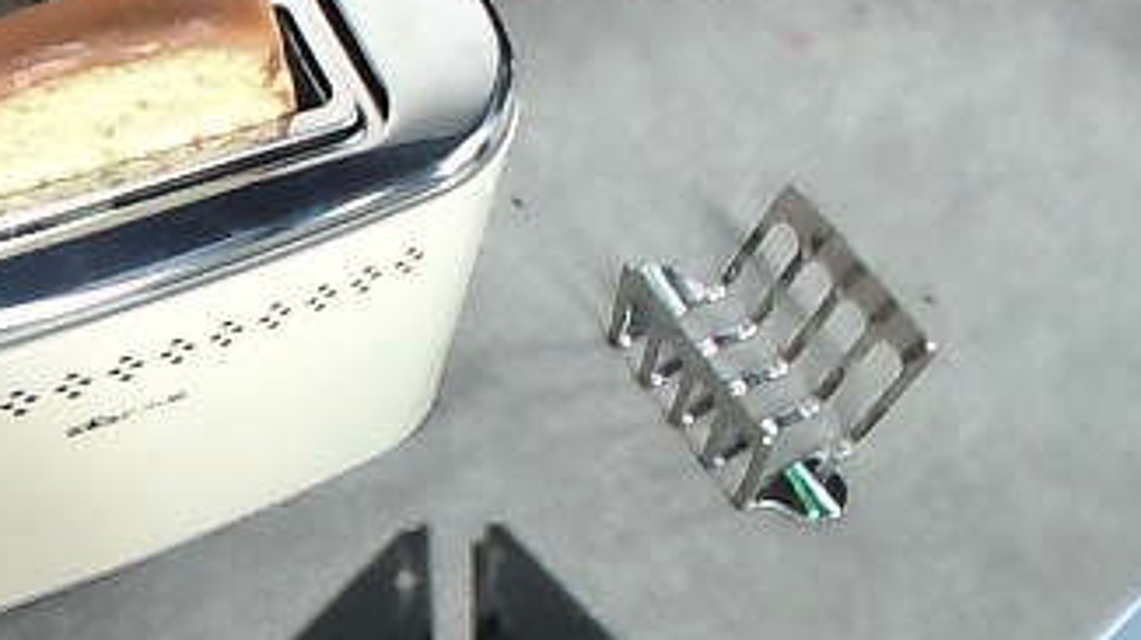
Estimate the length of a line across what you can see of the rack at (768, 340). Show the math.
True size ≈ 8.9 cm
Opposite edges: (674, 424), (874, 271)
Size in pixels = √((874 - 674)² + (424 - 271)²) = 252 px
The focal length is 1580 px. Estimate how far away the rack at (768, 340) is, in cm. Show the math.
Distance = focal length · true size / size in pixels = 1580 · 8.9 / 252 = 55.8 cm
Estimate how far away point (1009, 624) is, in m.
0.548
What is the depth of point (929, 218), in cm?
63.9
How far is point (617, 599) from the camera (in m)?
0.531
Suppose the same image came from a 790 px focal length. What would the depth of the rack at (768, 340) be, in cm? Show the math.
Distance = focal length · true size / size in pixels = 790 · 8.9 / 252 = 27.9 cm
